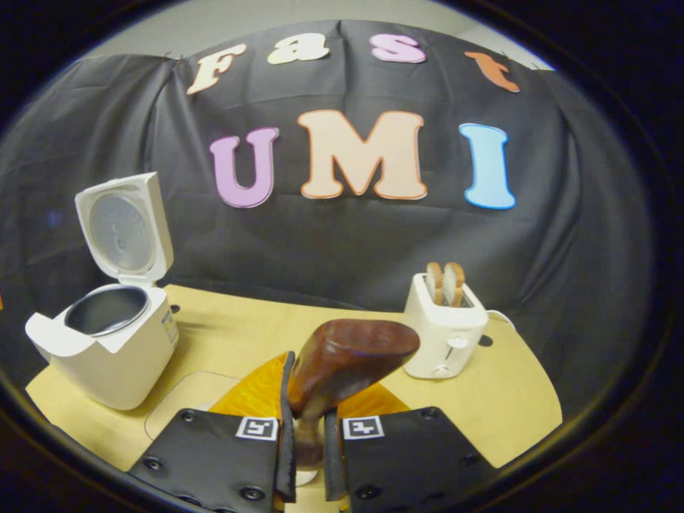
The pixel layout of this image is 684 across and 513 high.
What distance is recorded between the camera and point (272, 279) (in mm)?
703

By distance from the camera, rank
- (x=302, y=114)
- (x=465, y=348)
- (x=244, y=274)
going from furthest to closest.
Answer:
1. (x=244, y=274)
2. (x=302, y=114)
3. (x=465, y=348)

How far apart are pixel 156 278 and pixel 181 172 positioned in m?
0.461

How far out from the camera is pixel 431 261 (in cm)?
62.0

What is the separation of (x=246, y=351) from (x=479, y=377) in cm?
48.5

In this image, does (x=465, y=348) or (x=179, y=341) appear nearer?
(x=465, y=348)

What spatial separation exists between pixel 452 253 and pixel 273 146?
0.623 metres

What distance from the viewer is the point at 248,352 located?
398mm

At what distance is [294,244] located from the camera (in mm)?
666

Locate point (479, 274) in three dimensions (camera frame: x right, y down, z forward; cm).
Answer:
(41.1, 5.6, 58.3)

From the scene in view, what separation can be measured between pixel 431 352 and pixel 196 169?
0.810 meters

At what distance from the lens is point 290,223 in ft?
2.127

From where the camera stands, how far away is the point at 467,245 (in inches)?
22.98

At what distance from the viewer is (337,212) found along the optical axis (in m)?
0.630

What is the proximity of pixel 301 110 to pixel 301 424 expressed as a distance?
75.0 centimetres

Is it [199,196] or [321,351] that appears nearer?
[321,351]

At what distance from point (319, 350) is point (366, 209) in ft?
1.932

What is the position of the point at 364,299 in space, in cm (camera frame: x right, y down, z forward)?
(7.1, 15.0, 68.6)

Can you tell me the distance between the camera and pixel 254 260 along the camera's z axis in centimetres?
68.7

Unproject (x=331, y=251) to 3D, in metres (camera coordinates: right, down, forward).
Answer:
(-0.028, -0.015, 0.661)

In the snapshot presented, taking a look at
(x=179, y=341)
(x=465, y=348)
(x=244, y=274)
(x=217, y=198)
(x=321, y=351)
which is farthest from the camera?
(x=244, y=274)

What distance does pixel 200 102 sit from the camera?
458 millimetres
